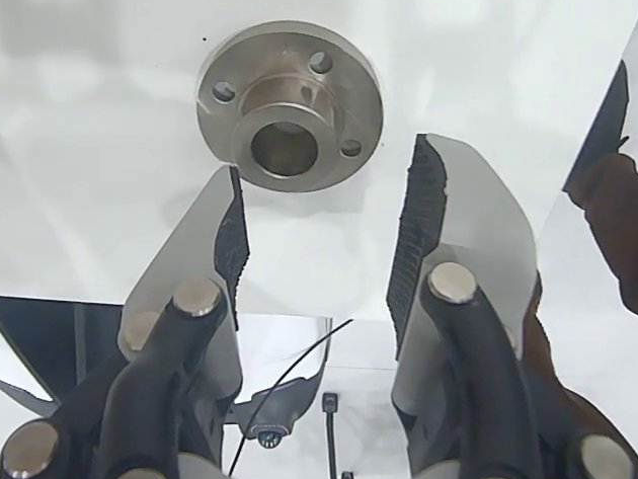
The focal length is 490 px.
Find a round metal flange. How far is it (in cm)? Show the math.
Location: (288, 117)
Opposite edges: (195, 107), (383, 107)
Size in the image = 383 − 195 = 188 px
True size ≈ 5.5 cm
Depth = focal length × true size / size in the image = 490 × 5.5 / 188 = 14.3 cm
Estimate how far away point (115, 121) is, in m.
0.16
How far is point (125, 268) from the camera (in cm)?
20.0
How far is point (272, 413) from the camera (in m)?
0.80
